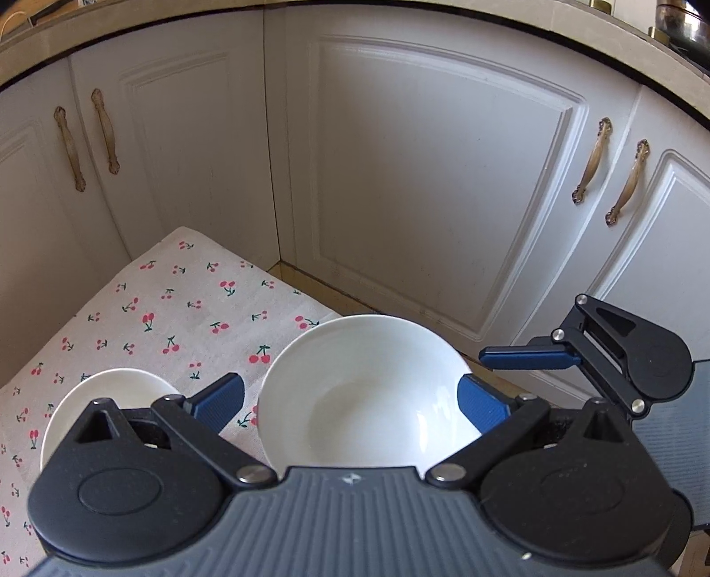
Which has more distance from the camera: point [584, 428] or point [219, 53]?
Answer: Point [219, 53] is further.
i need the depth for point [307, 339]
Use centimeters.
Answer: I'd say 17.2 cm.
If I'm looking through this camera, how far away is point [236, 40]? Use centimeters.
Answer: The depth is 43.2 cm.
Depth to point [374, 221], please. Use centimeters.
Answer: Roughly 65.2 cm from the viewpoint.
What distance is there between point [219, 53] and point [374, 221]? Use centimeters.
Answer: 44.8 cm or so.
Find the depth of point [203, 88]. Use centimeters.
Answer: Somewhere near 44.3 cm.
